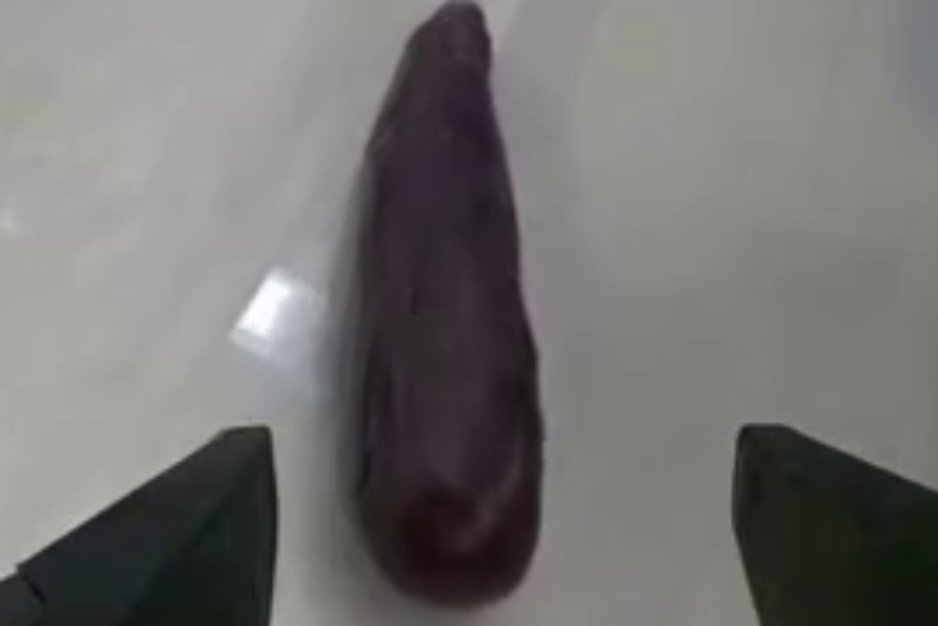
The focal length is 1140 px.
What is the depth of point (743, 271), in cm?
28.1
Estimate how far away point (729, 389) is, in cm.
26.0
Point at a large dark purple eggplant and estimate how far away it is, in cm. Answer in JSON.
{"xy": [442, 306], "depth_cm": 20.7}
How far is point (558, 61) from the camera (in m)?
0.307
